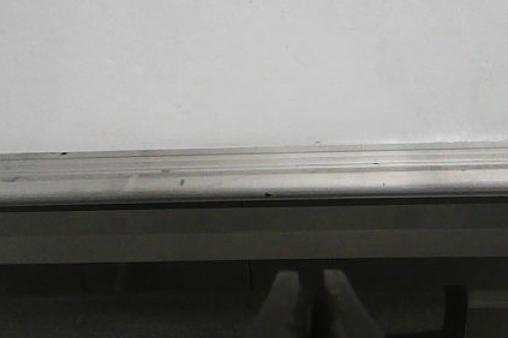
Query: Distance between end-effector fingertips and the rail at 309,174? Tell me briefly.
Result: From the end effector fingertips to the rail at 309,174 it is 12.1 cm.
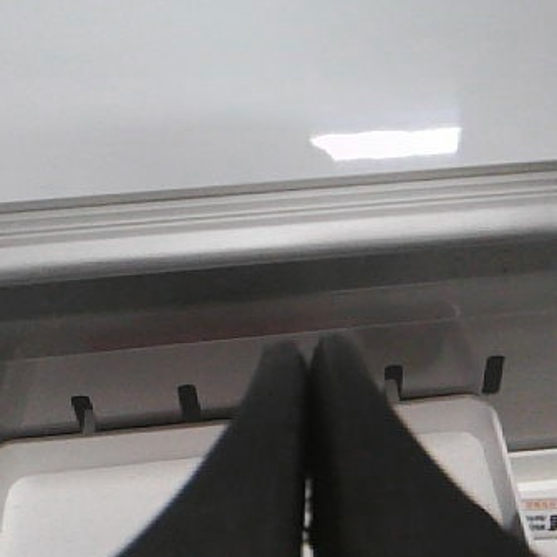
Query: Distance between end-effector fingertips and the rail at 305,222? Tell me briefly.
Result: From the end effector fingertips to the rail at 305,222 it is 9.6 cm.
